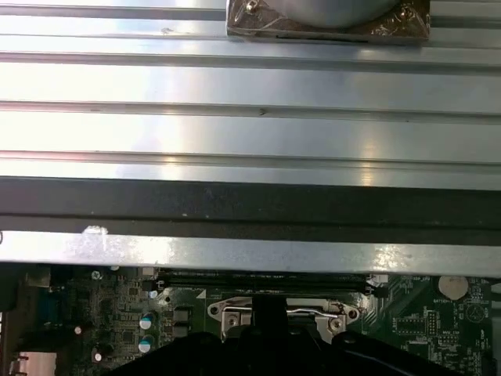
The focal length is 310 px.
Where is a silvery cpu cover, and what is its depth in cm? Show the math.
Position in the image: (387, 21)
Endpoints: (227, 21), (429, 21)
Size in the image = 429 - 227 = 202 px
Real size: about 15.6 cm
Depth = focal length * real size / size in the image = 310 * 15.6 / 202 = 23.9 cm
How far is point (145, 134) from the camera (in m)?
0.24
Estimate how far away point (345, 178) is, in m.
0.24
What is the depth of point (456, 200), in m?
0.07
